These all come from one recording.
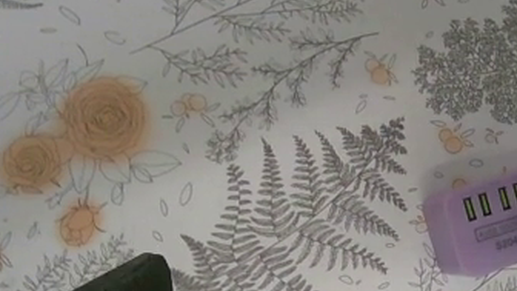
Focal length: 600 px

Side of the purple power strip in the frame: right.
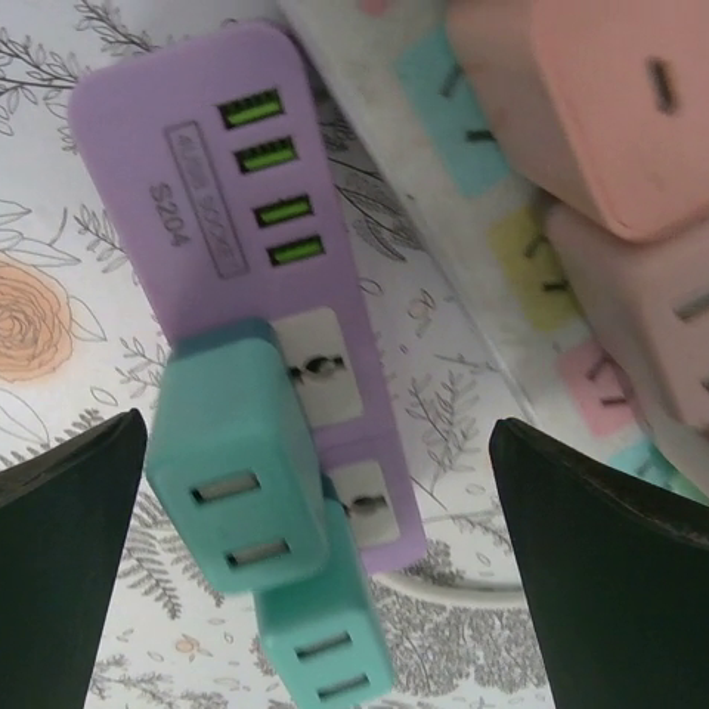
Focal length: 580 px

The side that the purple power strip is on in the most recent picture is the left.
